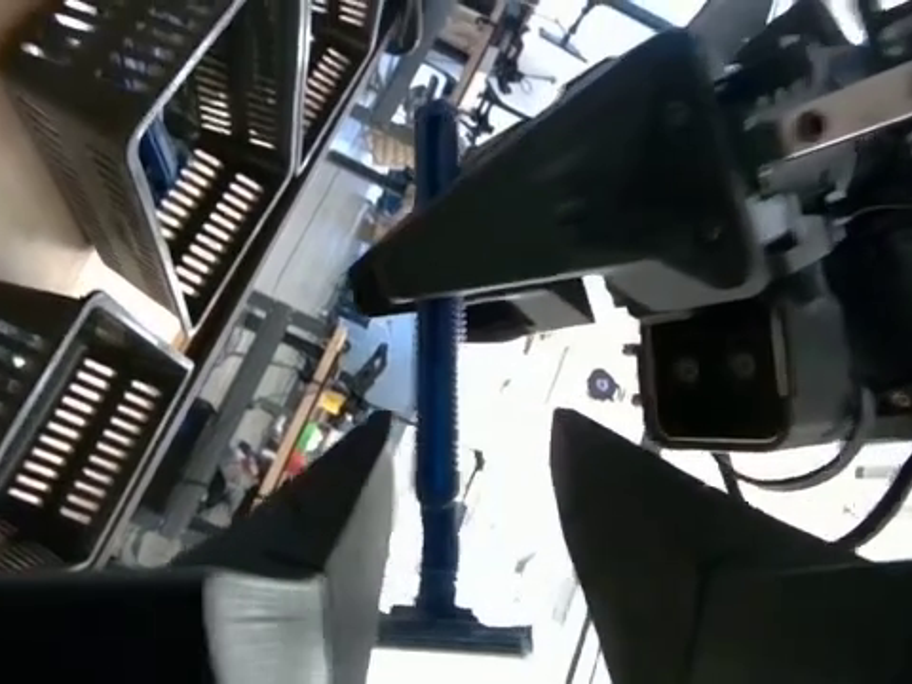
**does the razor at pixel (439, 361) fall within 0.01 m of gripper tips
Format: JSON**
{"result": false}

